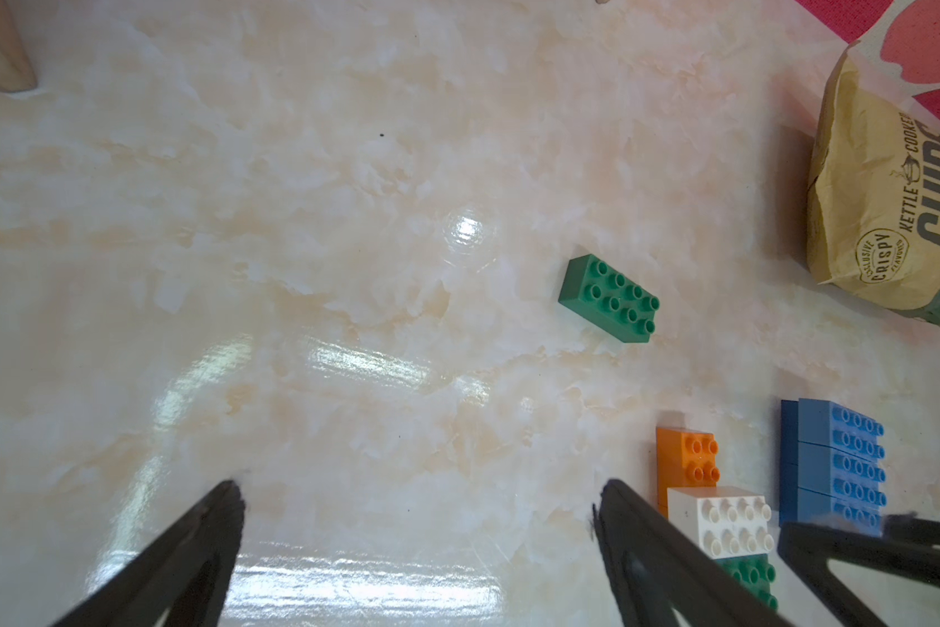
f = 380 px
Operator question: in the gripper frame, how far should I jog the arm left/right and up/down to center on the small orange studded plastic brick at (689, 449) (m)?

right 0.175 / down 0.114

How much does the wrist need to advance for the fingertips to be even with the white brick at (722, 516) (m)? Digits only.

0.077

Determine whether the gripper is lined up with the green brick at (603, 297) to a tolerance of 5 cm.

Nope

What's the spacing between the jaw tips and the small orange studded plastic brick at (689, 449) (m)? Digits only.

0.238

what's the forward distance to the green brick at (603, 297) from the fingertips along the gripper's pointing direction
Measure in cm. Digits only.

15.3

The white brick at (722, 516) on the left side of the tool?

Nope

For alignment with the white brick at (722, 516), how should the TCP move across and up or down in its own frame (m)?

right 0.176 / down 0.126

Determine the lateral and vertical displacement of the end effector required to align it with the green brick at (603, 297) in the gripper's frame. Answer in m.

right 0.117 / down 0.029

